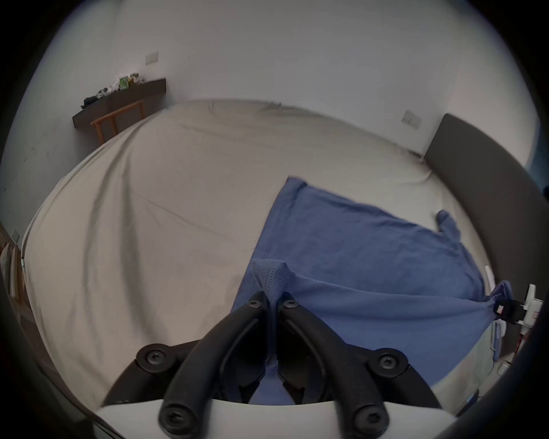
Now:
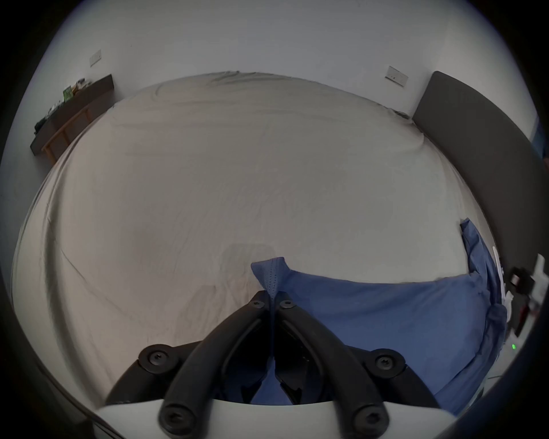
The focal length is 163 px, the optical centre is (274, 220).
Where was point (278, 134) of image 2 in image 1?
[319, 162]
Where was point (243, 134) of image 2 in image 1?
[297, 159]
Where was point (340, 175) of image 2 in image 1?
[358, 191]
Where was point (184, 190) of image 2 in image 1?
[267, 184]
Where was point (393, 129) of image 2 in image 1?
[402, 166]
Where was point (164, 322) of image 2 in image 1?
[256, 248]
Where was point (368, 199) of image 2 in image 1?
[374, 207]
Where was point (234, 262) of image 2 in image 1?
[301, 222]
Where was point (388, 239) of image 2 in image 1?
[385, 230]
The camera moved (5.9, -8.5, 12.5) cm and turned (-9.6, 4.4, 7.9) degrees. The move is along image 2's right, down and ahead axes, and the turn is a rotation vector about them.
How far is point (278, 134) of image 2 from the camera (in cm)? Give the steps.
In image 1: (319, 162)
Lens distortion: too large to triangulate
Estimated depth ~ 27.2 cm
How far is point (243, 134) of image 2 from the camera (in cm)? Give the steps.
In image 1: (297, 159)
Lens distortion: too large to triangulate
Estimated depth ~ 26.1 cm
